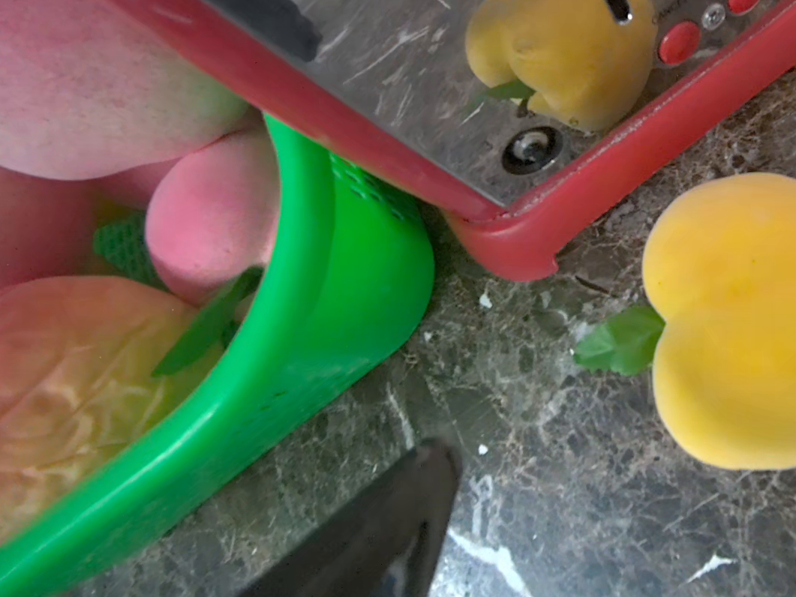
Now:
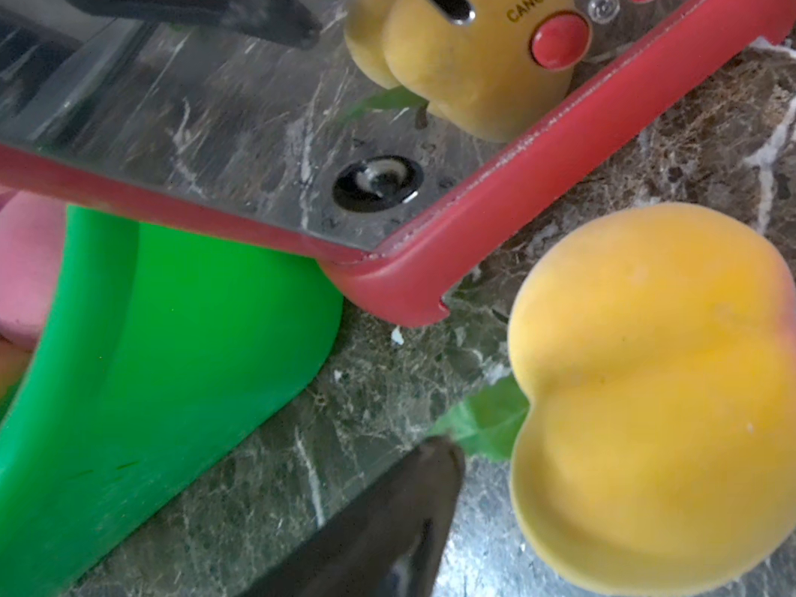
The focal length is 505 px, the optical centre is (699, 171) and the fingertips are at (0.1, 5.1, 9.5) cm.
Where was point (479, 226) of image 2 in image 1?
[591, 193]
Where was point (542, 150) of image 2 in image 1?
[647, 131]
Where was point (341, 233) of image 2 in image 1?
[495, 191]
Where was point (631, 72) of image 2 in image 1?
[721, 70]
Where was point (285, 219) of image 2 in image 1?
[462, 174]
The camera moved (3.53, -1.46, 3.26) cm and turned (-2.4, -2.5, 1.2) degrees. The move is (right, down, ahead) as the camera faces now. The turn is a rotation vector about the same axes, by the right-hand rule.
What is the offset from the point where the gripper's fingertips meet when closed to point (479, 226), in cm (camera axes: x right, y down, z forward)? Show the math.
Same point in image 1: (591, 193)
Lens distortion: small
Without the rotation = (591, 193) rotated by (2.4, 2.5, -1.2) degrees = (614, 174)
Disparity in x = 614 - 479 = 135 px
Pixels from centre = 614 - 699 = -85 px
Depth = (focal length * move right - pixels from centre * move ahead) / disparity = (505 * 3.53 - (-85) * 3.26) / 135 = (1782.65 - (-277.1)) / 135 = 2059.75 / 135 = 15.3 cm
Right of the camera ≈ -6.7 cm
Down from the camera ≈ 1.5 cm
From the fingertips = (right, down, depth) - fingertips = (-6.7, 1.5, 15.3) - (0.1, 5.1, 9.5) = (-6.8, -3.6, 5.8) cm
If I closed now, would that point be between the fingertips? no
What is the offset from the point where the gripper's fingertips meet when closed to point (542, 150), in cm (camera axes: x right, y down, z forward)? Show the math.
Same point in image 1: (647, 131)
Lens distortion: small
Without the rotation = (647, 131) rotated by (2.4, 2.5, -1.2) degrees = (668, 111)
Disparity in x = 668 - 542 = 126 px
Pixels from centre = 668 - 699 = -31 px
Depth = (focal length * move right - pixels from centre * move ahead) / disparity = (505 * 3.53 - (-31) * 3.26) / 126 = (1782.65 - (-101.06)) / 126 = 1883.71 / 126 = 15.0 cm
Right of the camera = (x - centre x) * depth / focal length = (542 - 699) * 15.0 / 505 = -4.7 cm
Down from the camera = (y - centre y) * depth / focal length = (150 - 171) * 15.0 / 505 = -0.6 cm
From the fingertips = (right, down, depth) - fingertips = (-4.7, -0.6, 15.0) - (0.1, 5.1, 9.5) = (-4.8, -5.7, 5.5) cm
If I closed now, would that point be between the fingertips? no
